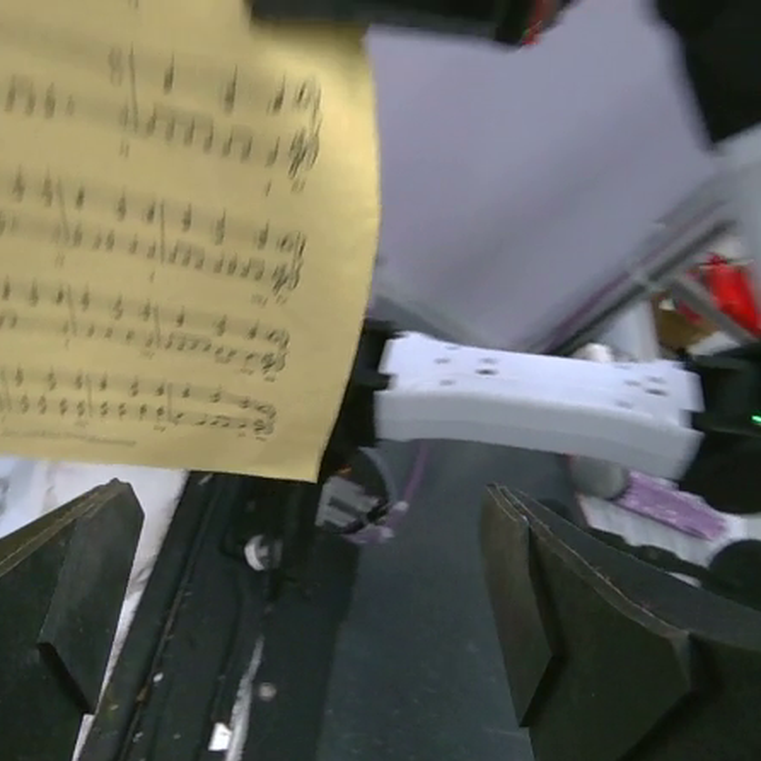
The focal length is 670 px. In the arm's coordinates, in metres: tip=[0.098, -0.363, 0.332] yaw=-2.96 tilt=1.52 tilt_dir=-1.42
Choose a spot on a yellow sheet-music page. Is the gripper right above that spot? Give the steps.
Yellow sheet-music page: pixel (82, 222)
Spot straight below the gripper: (39, 747)
Error right in the picture ≈ -0.062 m (measured in the arm's xy plane; from this camera angle, the point appears right of the landing spot)
Error up in the picture ≈ 0.064 m
Picture right, in the arm's axes = (cos(yaw), sin(yaw)) = (cos(-2.96), sin(-2.96)) = (-0.984, -0.181)
Picture up, in the arm's axes = (-sin(yaw), cos(yaw)) = (0.181, -0.984)
Move = error right × picture right + error up × picture up = -0.062 × (-0.984, -0.181) + 0.064 × (0.181, -0.984) = (0.073, -0.052) m
Target = tip + move = (0.098, -0.363) + (0.073, -0.052) = (0.171, -0.415) m
Distance to move = √(0.073² + (-0.052)²) = 0.090 m
Lined up (within 0.02 m)? 0.090 ≥ 0.02, so no
